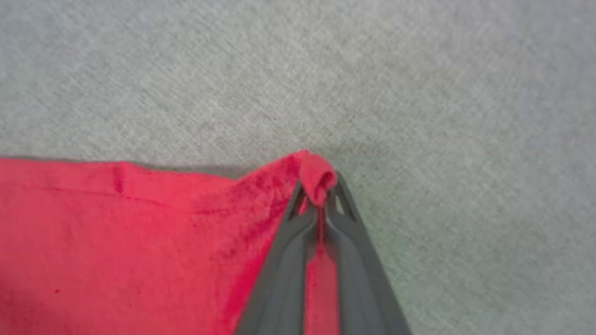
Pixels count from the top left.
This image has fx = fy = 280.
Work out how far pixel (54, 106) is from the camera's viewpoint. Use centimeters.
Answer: 12 cm
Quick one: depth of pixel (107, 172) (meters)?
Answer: 0.12 m
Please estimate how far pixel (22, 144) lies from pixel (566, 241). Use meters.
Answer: 0.25 m
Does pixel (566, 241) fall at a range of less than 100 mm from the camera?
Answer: No
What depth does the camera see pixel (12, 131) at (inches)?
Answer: 5 in
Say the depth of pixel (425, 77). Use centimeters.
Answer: 12 cm
